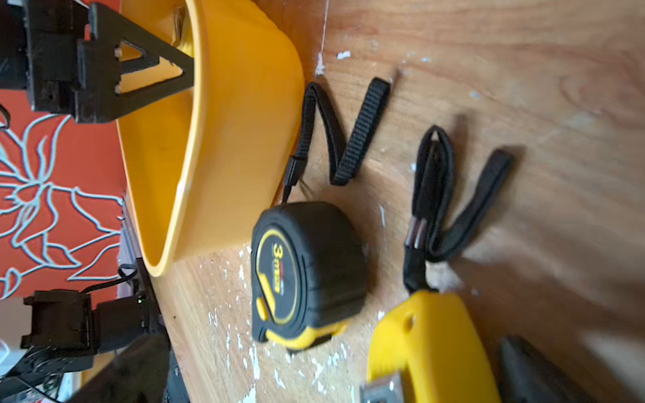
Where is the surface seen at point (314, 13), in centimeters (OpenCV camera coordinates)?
(-0.4, -10.0, 18.2)

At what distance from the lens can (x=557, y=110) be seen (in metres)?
0.093

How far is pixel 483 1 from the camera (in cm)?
10.7

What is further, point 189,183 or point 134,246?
point 134,246

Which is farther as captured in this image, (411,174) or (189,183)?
(189,183)

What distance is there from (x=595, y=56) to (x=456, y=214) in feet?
0.199

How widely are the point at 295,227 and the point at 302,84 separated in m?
0.084

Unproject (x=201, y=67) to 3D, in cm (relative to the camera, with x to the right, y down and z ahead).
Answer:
(-5.4, -5.6, 14.8)

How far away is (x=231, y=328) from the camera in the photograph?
0.951 ft

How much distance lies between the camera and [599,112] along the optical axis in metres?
0.086

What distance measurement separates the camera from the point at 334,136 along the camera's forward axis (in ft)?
0.544

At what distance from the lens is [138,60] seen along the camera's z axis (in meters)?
0.250

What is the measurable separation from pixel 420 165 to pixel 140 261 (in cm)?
56.6

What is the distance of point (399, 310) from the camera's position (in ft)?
0.354

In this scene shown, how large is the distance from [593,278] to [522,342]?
25mm

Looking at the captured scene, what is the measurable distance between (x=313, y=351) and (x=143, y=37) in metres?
0.222

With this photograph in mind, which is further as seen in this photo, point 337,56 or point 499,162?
point 337,56

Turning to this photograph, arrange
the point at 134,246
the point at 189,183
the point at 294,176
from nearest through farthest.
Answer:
the point at 189,183 → the point at 294,176 → the point at 134,246

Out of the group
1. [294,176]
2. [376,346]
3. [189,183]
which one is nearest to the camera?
[376,346]

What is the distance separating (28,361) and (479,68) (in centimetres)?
52.1

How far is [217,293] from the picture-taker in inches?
12.23

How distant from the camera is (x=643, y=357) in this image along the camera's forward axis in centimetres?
8.4

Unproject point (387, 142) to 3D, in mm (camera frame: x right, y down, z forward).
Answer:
(29, -25, 146)
